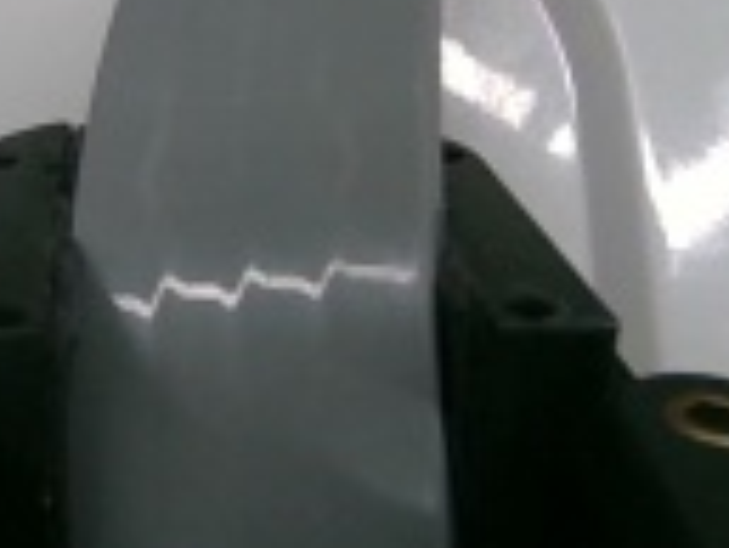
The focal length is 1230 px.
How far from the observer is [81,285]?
78 mm

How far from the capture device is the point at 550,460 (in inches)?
3.14

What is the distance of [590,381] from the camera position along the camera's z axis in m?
0.078

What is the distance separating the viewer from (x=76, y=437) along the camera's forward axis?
7.6 centimetres

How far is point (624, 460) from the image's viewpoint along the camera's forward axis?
0.242 feet

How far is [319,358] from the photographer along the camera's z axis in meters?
0.077

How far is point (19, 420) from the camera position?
0.236 feet

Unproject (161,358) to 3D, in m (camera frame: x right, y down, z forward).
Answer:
(-0.013, 0.005, 0.077)

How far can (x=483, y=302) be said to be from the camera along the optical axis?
3.09 inches

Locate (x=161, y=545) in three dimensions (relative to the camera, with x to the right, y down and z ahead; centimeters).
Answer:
(-1.2, 1.6, 7.5)

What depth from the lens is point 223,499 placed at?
7.5 cm

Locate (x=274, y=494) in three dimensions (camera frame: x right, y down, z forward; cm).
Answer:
(-0.6, 1.3, 7.5)
